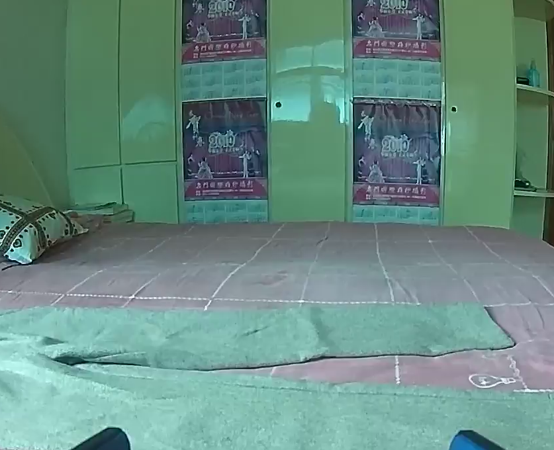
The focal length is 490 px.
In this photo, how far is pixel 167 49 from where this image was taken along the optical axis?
6.739 feet

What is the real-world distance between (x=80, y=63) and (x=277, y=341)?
76.94 inches

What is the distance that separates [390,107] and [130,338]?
5.368 feet

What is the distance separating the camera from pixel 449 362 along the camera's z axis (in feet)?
1.80

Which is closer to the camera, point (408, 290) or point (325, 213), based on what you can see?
point (408, 290)

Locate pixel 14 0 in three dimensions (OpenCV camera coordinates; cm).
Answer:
(-104.1, -95.6, 166.3)

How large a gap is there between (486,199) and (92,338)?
1.80m

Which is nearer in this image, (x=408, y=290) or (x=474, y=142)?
(x=408, y=290)

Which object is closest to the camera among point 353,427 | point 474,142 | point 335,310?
point 353,427

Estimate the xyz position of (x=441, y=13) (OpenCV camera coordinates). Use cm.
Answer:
(67.2, -92.2, 189.7)

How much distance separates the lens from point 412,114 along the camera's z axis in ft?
6.52

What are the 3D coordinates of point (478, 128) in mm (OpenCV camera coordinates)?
(838, -437, 1963)

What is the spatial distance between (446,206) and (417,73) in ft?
1.89

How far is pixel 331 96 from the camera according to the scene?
201.3 cm

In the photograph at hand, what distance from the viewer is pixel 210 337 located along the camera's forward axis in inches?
25.69

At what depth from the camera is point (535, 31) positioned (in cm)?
218.6

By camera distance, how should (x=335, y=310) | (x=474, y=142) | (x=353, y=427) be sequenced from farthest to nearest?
1. (x=474, y=142)
2. (x=335, y=310)
3. (x=353, y=427)

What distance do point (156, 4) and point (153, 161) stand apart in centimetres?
71.4

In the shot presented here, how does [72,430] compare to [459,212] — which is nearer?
[72,430]

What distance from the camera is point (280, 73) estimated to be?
202.1cm

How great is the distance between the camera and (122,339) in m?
0.64

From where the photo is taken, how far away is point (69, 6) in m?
2.06

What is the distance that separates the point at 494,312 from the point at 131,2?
2013mm
